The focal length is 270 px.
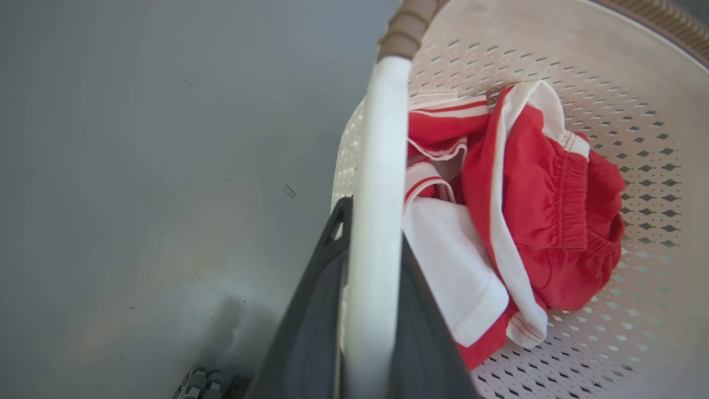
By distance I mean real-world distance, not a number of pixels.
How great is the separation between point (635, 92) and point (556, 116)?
51 millimetres

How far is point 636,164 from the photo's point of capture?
0.199m

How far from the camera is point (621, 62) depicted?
145 millimetres

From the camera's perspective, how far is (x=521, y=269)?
155mm

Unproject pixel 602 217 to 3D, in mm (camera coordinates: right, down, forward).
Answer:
(188, 21, 197)

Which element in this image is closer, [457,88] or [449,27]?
[449,27]

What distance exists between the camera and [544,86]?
0.164 metres

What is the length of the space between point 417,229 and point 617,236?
0.561 feet

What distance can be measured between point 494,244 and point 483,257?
13mm

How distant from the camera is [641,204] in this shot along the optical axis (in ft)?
0.667

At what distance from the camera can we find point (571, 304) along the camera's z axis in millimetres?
204

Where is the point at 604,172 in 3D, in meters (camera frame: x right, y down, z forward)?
(0.182, -0.012, 0.188)

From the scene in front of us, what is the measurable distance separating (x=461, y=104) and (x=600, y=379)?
0.204 metres

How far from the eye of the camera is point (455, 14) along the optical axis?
0.375 ft

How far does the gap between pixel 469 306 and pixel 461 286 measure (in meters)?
0.013

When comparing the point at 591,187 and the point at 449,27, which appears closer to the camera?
the point at 449,27

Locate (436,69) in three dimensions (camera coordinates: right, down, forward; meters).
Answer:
(0.046, -0.066, 0.147)

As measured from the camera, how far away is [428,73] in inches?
5.93

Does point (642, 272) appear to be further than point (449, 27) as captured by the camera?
Yes

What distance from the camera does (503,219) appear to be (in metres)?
0.148

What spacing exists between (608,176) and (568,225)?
0.072 metres
